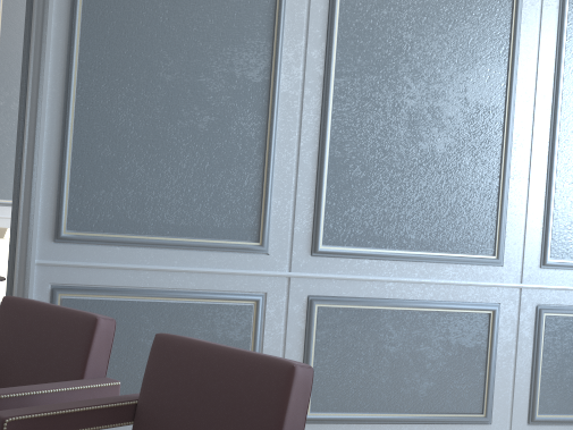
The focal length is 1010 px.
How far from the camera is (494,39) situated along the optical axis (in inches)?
165

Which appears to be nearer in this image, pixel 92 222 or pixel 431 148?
pixel 92 222

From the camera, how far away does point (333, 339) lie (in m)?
4.02

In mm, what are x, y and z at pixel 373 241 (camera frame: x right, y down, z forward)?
(348, 104, 4054)

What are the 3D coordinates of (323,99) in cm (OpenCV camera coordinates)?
(15, -45, 395)

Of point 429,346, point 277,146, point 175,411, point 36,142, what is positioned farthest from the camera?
point 429,346

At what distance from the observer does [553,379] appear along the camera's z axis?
14.3 feet

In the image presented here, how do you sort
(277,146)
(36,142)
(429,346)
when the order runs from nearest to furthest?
(36,142) → (277,146) → (429,346)

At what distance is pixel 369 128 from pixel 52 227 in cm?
130

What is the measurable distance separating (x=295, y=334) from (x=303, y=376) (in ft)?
6.03

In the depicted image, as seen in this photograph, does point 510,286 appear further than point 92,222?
Yes

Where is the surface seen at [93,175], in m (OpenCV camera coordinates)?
(-0.71, -0.15, 3.68)

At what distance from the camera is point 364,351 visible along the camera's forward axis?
4.06m

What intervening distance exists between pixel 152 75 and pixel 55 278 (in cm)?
83

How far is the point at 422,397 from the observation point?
416 centimetres

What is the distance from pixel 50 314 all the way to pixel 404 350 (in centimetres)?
182

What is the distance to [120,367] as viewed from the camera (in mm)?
3745

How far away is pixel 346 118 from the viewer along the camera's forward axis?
13.1ft

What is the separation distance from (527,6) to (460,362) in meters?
1.51

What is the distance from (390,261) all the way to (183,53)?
1.18 m

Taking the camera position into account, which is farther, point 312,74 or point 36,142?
point 312,74

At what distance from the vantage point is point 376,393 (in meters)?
4.09

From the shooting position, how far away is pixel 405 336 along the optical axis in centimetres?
412
